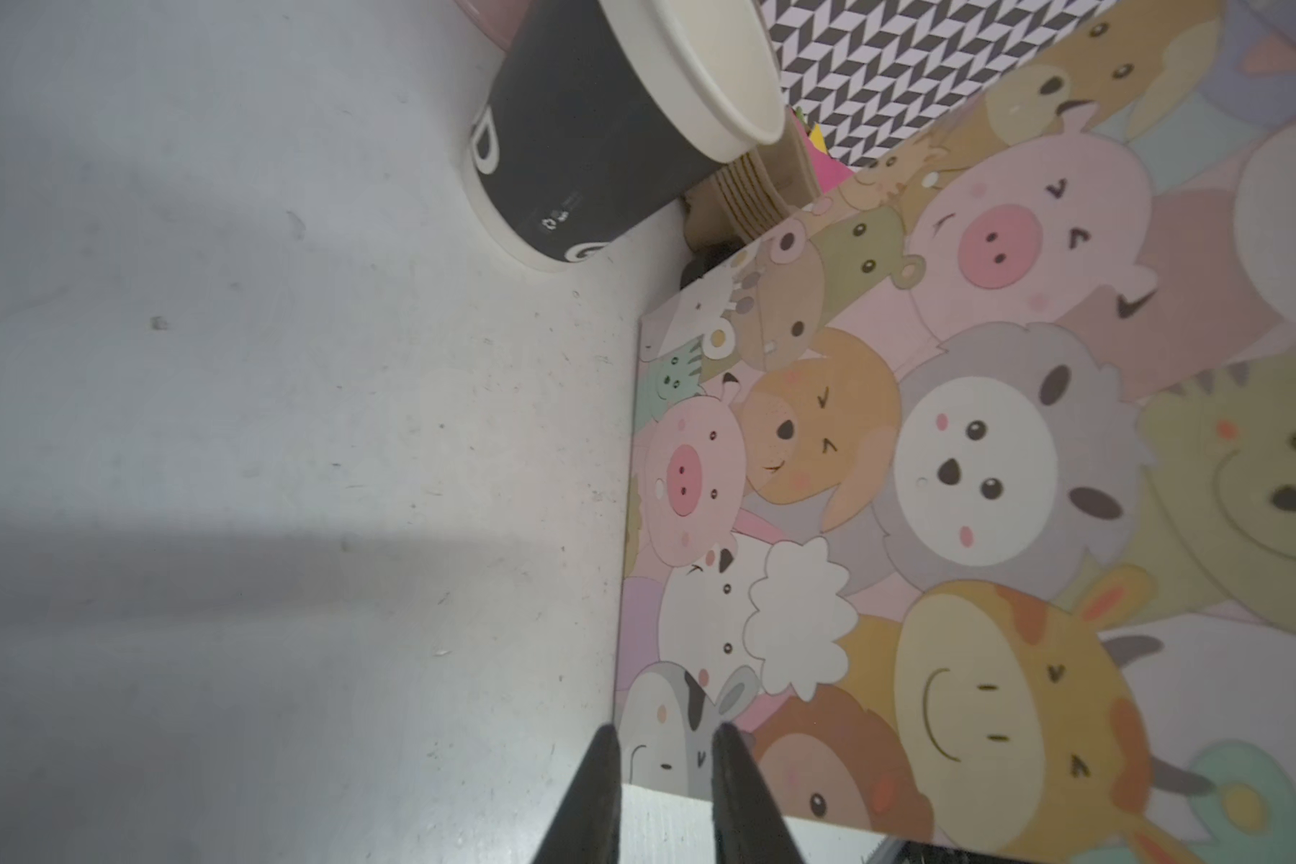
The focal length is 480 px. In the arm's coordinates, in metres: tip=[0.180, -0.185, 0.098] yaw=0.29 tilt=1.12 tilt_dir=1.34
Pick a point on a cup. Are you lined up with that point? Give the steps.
Cup: at (636, 94)
Where the gripper would land if it went straight down: (452, 736)
Gap right in the picture ≈ -0.016 m (measured in the arm's xy plane; from this camera angle, the point appears right of the landing spot)
Gap up in the picture ≈ 0.168 m
Picture right, in the arm's axes = (cos(yaw), sin(yaw)) = (cos(0.29), sin(0.29)) = (0.958, 0.286)
Picture up, in the arm's axes = (-sin(yaw), cos(yaw)) = (-0.286, 0.958)
Move = gap right × picture right + gap up × picture up = -0.016 × (0.958, 0.286) + 0.168 × (-0.286, 0.958) = (-0.063, 0.156) m
New position = tip + move = (0.180, -0.185) + (-0.063, 0.156) = (0.117, -0.029) m
Distance to move = √((-0.063)² + 0.156²) = 0.168 m
Lined up (within 0.02 m)? 0.168 ≥ 0.02, so no
